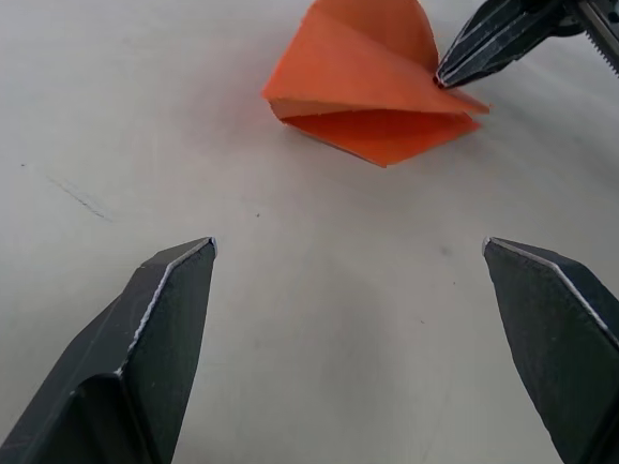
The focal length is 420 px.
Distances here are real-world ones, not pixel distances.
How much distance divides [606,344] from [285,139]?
0.143 meters

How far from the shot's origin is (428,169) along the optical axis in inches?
8.02

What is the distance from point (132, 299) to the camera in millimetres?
68

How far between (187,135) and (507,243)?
12.1 cm

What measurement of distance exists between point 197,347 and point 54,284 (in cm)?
5.8

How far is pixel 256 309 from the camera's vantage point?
133mm

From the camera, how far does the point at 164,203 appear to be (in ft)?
0.466

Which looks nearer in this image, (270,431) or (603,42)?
(270,431)

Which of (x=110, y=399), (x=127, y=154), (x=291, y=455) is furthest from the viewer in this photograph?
(x=127, y=154)

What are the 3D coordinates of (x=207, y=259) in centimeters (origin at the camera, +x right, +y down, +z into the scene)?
(-2.4, 0.6, 9.8)

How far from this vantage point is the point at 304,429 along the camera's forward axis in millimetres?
116

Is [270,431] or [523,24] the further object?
[523,24]

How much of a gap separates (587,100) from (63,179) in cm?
36.6

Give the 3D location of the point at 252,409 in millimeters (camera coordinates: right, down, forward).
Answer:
(-16, 48, 115)

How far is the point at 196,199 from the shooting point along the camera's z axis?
14.7cm

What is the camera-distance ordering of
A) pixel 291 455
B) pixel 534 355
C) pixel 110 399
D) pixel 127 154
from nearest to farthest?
1. pixel 110 399
2. pixel 534 355
3. pixel 291 455
4. pixel 127 154

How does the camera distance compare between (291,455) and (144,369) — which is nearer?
(144,369)

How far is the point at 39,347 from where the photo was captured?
10.8 centimetres

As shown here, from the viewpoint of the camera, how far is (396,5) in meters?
0.193

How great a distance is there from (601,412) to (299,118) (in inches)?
5.99

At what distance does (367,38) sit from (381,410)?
0.154m

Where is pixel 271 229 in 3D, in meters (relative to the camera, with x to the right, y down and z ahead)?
(-0.014, -0.001, 0.152)

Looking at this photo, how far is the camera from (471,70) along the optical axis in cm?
19.3
